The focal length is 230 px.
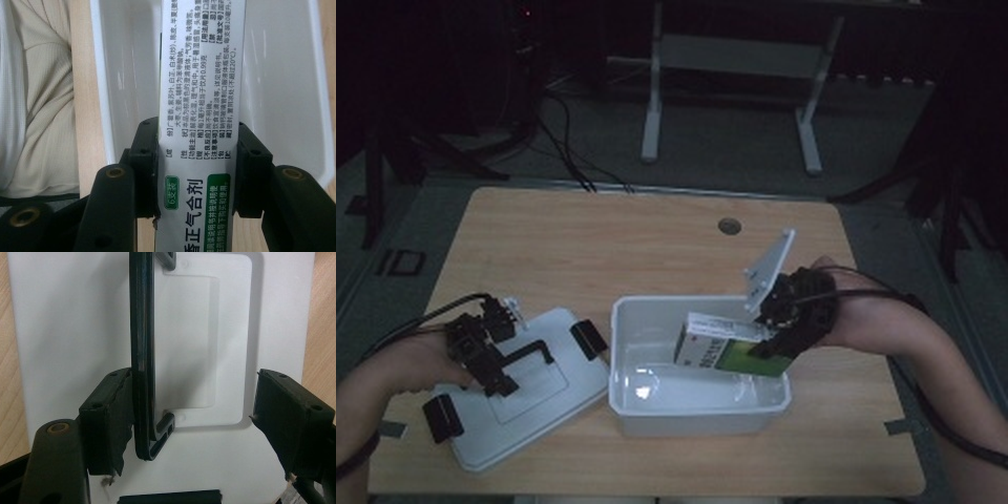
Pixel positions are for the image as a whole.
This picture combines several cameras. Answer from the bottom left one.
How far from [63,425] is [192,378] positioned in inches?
3.71

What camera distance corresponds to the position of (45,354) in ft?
0.463

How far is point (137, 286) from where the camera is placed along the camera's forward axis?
86mm

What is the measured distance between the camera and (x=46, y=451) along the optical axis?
0.199 feet

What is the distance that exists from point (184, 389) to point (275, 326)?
0.238 ft

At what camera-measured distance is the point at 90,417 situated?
69mm

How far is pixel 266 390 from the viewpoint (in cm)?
9.4

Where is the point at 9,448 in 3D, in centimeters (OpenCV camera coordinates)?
(-11.6, 5.2, 16.8)

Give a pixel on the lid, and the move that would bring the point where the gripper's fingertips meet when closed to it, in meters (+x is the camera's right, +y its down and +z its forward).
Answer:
[67, 331], offset (-0.075, -0.035, 0.028)

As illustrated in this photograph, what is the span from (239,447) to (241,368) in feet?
0.186

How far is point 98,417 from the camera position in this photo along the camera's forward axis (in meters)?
0.069

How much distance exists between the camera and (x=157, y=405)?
152 millimetres

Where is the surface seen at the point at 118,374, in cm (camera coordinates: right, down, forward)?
(-2.0, -0.1, 9.3)

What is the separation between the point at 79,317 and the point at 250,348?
11.1 centimetres

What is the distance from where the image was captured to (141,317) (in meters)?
0.087

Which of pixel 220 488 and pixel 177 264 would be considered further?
pixel 220 488

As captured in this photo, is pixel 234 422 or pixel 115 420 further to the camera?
pixel 234 422

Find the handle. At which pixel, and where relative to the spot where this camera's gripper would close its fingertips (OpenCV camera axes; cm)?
[142, 347], offset (-2.3, -1.9, -2.3)
